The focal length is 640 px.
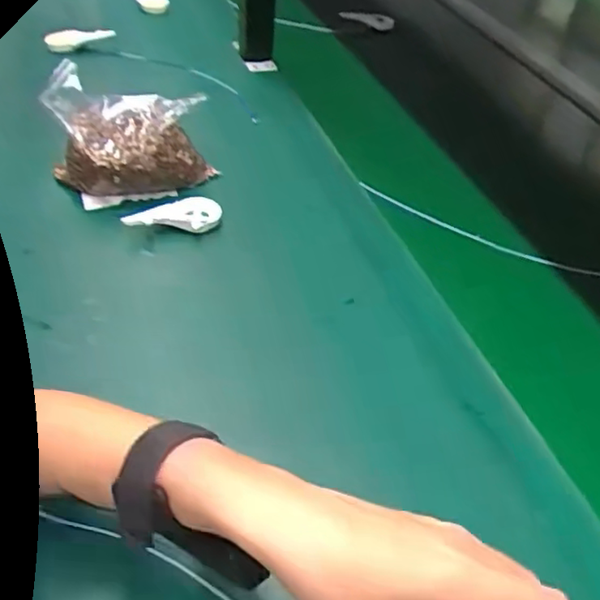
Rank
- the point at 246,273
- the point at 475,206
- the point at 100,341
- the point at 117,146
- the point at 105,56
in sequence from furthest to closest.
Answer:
the point at 475,206
the point at 105,56
the point at 117,146
the point at 246,273
the point at 100,341

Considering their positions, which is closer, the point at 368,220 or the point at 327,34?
the point at 368,220

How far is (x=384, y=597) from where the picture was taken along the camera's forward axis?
0.25m

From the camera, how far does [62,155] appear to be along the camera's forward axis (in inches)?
27.41

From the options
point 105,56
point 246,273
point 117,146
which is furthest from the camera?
point 105,56

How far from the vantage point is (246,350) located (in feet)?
1.86

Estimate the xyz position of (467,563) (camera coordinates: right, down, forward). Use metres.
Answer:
(0.066, 0.104, 0.253)

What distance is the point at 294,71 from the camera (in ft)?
3.89

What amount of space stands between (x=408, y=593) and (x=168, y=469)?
0.393ft

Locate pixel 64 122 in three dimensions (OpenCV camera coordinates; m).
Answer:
(-0.251, -0.189, 0.681)

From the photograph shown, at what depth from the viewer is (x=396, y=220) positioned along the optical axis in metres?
0.68

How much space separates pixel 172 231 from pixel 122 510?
381mm

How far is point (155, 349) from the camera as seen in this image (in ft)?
1.84

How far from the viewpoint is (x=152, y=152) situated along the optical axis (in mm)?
673

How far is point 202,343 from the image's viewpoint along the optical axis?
0.57 meters

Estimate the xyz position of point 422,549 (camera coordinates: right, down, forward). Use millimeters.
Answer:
(49, 100, 256)

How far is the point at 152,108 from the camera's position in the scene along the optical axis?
69.8cm

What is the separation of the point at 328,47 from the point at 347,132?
0.15m

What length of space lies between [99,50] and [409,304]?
720 millimetres

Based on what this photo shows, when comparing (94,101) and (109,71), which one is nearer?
(94,101)

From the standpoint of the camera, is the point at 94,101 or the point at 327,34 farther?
the point at 327,34

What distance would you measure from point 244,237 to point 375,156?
67.2 cm

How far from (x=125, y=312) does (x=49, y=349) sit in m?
0.07
